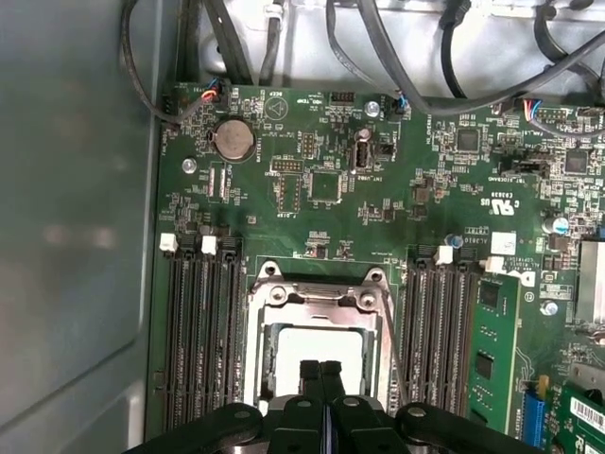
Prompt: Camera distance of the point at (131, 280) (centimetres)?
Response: 18.2

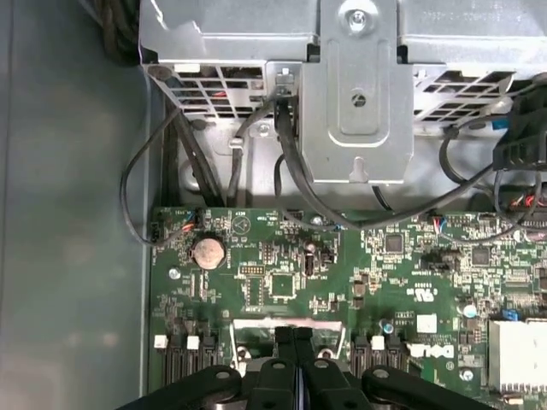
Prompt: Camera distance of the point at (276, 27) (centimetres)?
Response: 14.9

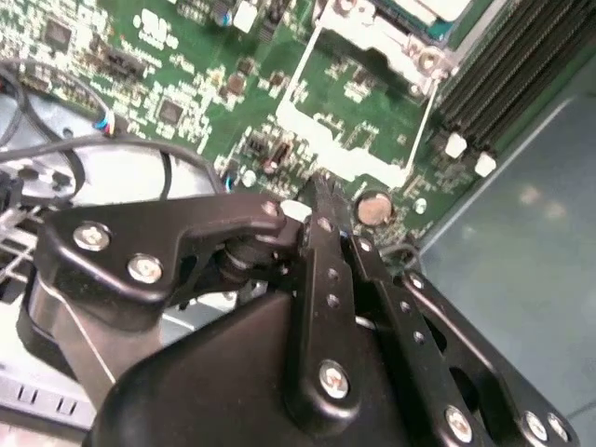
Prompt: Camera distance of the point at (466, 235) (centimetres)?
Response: 20.2

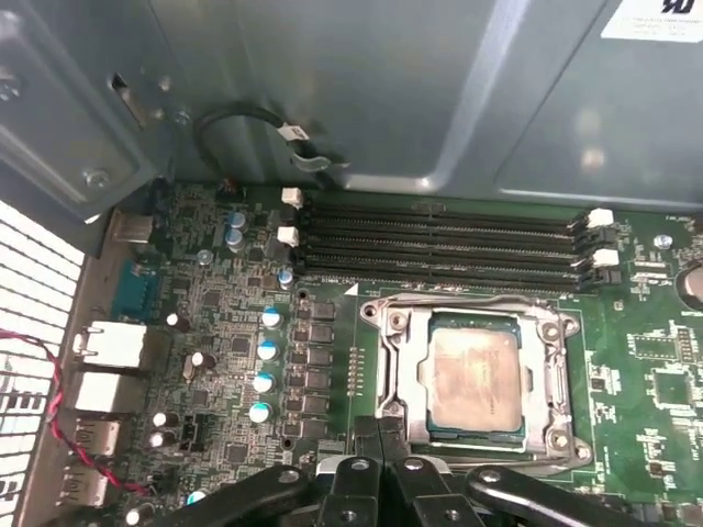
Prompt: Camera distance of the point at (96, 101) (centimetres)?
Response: 13.4

